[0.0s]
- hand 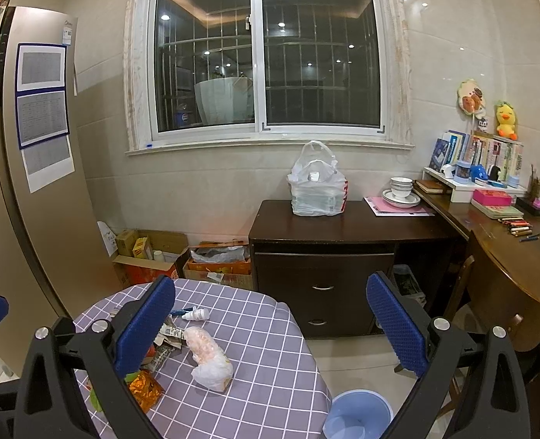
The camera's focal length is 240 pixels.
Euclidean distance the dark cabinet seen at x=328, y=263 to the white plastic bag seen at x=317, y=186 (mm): 322
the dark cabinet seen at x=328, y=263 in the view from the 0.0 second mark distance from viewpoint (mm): 884
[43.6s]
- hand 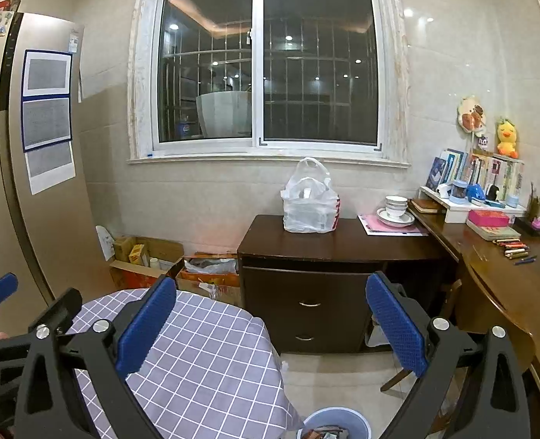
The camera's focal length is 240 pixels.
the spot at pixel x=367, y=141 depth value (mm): 1162
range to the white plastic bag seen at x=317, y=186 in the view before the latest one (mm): 978
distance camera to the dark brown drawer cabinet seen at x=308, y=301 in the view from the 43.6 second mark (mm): 938
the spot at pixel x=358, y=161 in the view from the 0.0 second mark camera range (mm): 1135
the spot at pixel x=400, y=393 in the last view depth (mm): 798
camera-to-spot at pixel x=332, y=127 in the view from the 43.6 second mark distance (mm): 1169
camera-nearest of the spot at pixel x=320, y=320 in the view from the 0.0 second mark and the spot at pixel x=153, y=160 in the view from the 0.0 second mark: spot at pixel x=320, y=320 in the view from the 0.0 second mark
